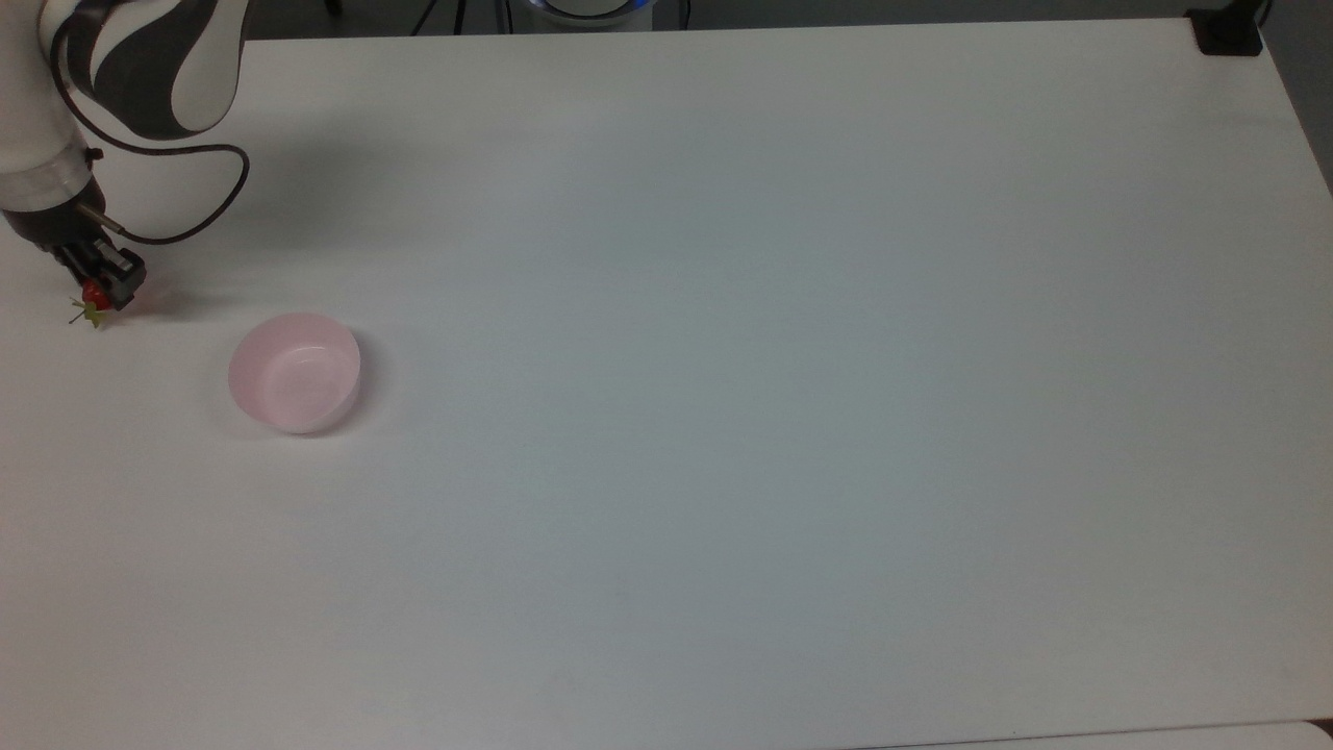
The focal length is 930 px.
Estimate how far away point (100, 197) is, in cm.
78.8
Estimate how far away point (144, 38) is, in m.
0.65
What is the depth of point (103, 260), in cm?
84.2
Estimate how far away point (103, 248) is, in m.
0.81
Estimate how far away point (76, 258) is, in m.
0.81
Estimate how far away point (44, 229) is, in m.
0.76
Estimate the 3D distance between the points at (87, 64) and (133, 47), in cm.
4.1
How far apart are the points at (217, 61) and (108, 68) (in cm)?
7.0
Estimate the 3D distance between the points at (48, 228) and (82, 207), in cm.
3.0
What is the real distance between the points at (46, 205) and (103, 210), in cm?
7.0
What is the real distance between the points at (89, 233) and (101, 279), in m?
0.07
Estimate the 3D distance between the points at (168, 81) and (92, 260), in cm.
25.1
